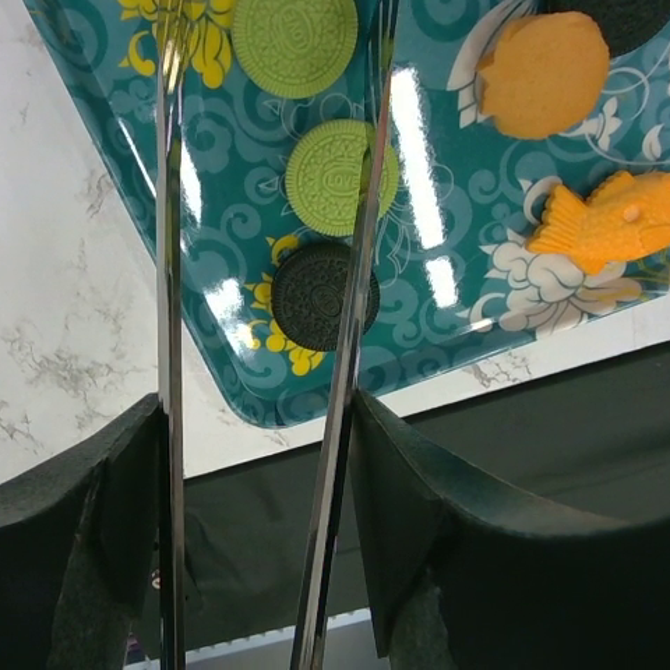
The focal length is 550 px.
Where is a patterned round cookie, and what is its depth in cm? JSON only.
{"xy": [295, 45], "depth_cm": 19.4}
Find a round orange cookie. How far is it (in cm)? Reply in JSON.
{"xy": [546, 70], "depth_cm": 18.6}
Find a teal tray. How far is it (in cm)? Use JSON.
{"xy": [465, 293], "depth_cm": 24.2}
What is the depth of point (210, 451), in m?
0.28
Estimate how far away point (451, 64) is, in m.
0.20
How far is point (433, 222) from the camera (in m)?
0.23
